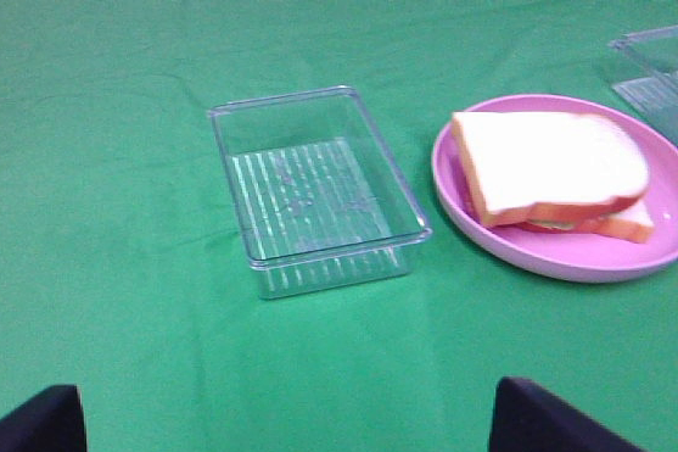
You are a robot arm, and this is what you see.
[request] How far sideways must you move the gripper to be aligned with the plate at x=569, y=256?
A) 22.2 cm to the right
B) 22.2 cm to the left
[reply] A) 22.2 cm to the right
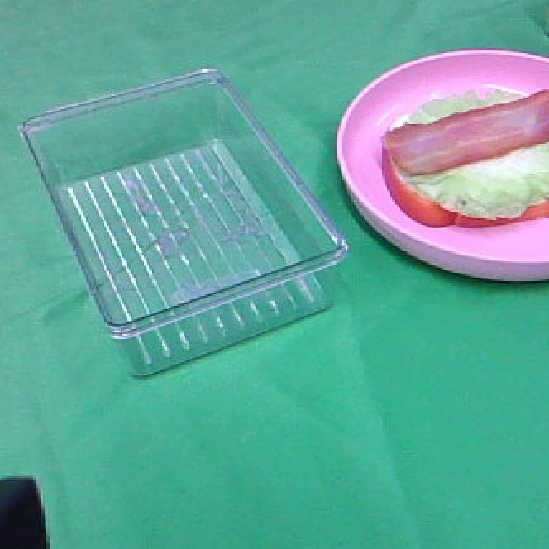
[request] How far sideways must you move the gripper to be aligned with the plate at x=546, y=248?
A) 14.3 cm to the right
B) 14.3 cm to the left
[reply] A) 14.3 cm to the right
